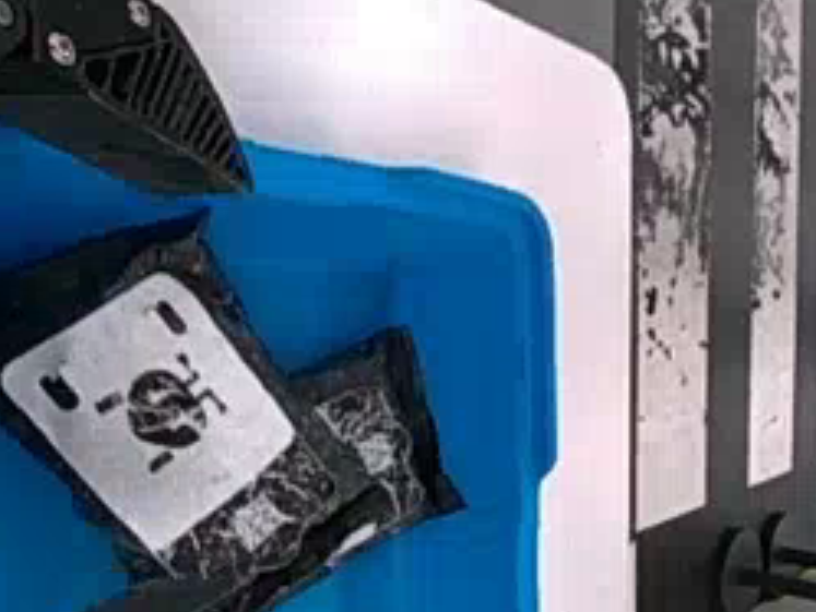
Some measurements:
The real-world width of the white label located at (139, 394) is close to 5.3 centimeters.
